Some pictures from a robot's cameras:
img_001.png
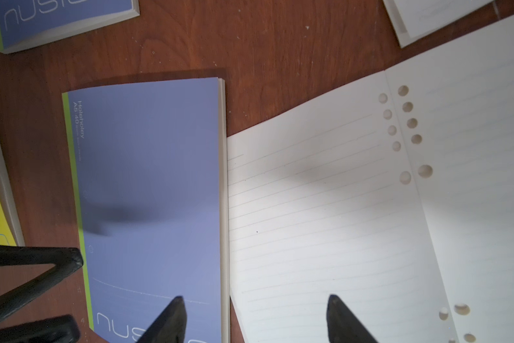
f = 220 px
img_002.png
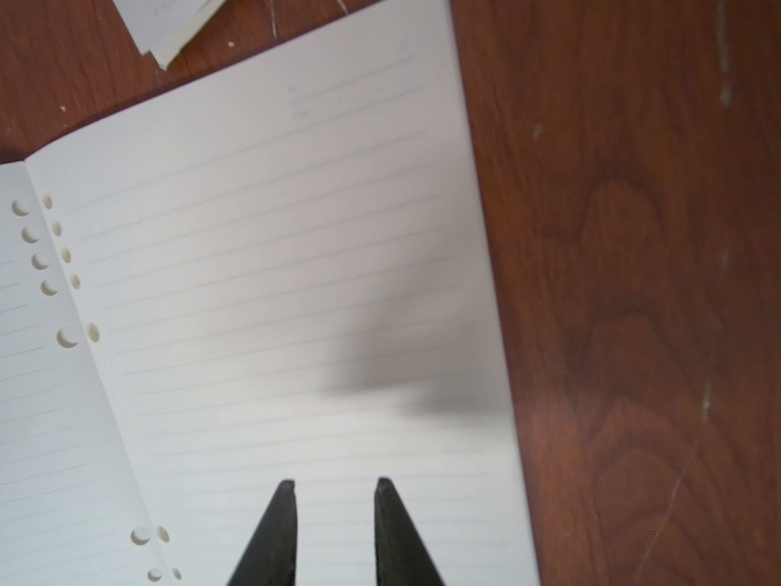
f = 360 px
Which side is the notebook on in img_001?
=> left
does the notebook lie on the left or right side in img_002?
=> left
